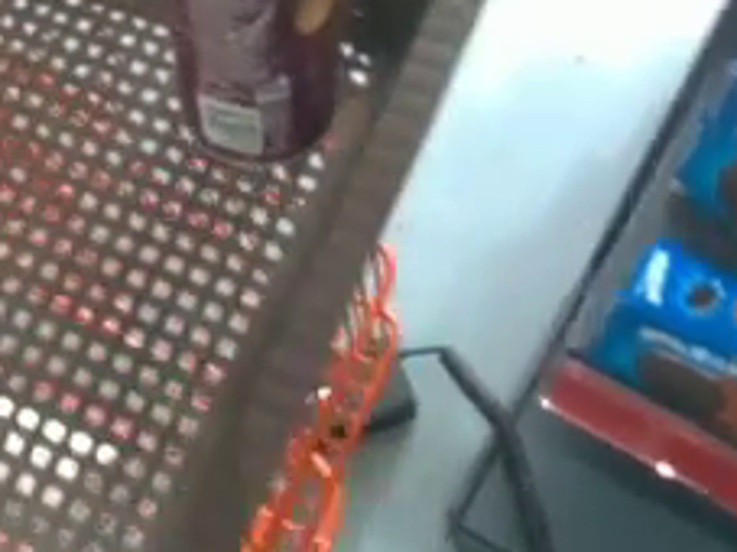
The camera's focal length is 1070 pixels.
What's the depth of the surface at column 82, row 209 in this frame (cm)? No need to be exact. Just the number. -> 41
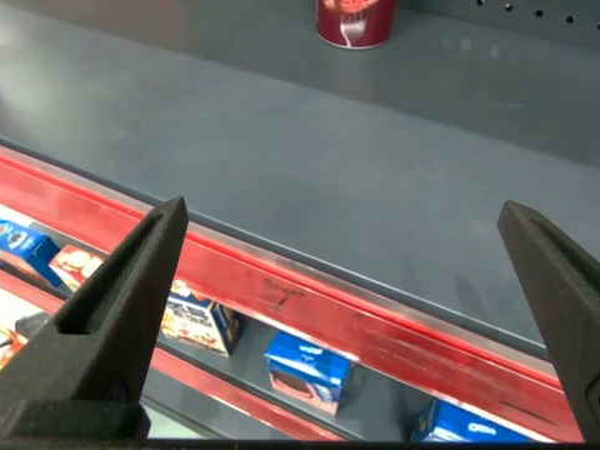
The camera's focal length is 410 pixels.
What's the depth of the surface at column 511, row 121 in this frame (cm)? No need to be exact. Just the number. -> 30
